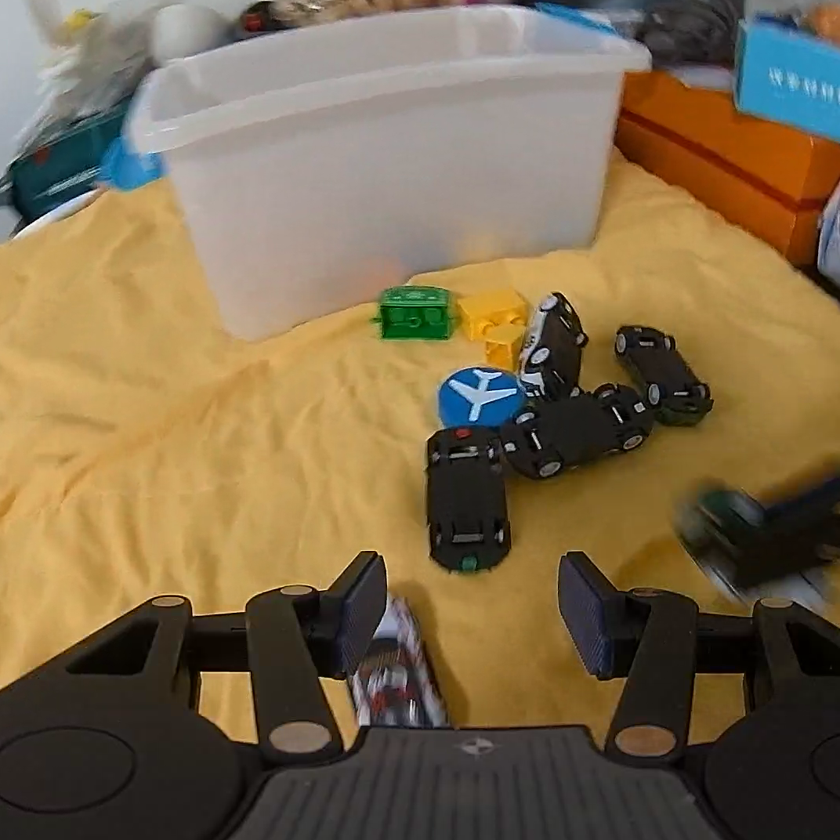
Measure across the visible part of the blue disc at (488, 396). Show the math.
Physical size: about 3.8 cm
Opposite edges: (437, 397), (525, 396)
Apparent size = sqrt((525 - 437)^2 + (397 - 396)^2) = 88 px
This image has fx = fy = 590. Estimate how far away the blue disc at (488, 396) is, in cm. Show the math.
Depth = focal length * physical size / apparent size = 590 * 3.8 / 88 = 25.5 cm
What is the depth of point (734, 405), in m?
0.253
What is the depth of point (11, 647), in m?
0.174
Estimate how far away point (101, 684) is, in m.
0.061
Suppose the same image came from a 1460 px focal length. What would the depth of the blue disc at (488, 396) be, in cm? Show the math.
Depth = focal length * physical size / apparent size = 1460 * 3.8 / 88 = 63.0 cm
